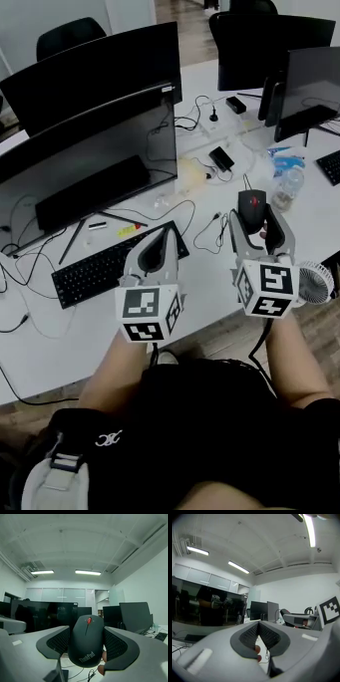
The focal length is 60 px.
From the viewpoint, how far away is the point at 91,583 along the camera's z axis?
3211mm

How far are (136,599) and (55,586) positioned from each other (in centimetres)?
366.2

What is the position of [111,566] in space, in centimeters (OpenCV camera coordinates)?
(157.6, -181.5, 298.7)

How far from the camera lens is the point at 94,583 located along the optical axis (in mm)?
3226

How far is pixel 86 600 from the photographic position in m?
2.975

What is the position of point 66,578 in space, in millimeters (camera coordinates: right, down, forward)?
(-957, -1078, 3098)

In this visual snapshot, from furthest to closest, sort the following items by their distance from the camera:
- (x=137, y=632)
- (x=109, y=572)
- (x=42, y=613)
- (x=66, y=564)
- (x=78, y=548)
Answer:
(x=109, y=572), (x=66, y=564), (x=78, y=548), (x=137, y=632), (x=42, y=613)

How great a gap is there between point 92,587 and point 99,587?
391 mm

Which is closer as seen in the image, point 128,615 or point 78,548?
point 128,615

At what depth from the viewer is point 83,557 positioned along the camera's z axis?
2.299m

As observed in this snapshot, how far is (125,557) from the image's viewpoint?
2.116m

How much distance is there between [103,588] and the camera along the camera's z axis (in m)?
3.220

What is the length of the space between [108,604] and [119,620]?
107.33 inches

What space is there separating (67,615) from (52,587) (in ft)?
10.040

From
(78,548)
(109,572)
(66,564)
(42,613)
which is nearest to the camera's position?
(42,613)

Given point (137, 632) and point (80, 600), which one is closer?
point (137, 632)

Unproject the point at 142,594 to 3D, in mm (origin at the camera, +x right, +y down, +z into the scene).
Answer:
(1925, -118, 1456)

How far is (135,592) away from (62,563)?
364.8cm

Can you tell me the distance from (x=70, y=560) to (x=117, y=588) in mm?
2842

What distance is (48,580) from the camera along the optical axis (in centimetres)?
295.4

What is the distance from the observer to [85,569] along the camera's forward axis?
10.686 feet

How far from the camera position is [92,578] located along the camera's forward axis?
10.757 ft

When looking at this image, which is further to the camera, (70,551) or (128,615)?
(70,551)
